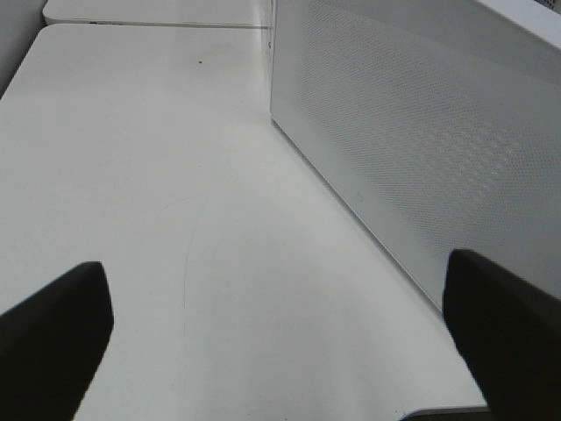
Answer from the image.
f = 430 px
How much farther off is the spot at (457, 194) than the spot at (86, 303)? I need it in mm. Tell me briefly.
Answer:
Something like 210 millimeters.
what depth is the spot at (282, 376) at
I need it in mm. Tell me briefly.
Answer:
That's 345 millimeters.
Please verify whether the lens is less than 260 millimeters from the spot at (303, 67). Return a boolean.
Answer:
false
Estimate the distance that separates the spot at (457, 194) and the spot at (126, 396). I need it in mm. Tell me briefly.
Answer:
That's roughly 288 millimeters.
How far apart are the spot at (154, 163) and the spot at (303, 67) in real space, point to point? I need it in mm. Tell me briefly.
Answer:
roughly 197 millimeters
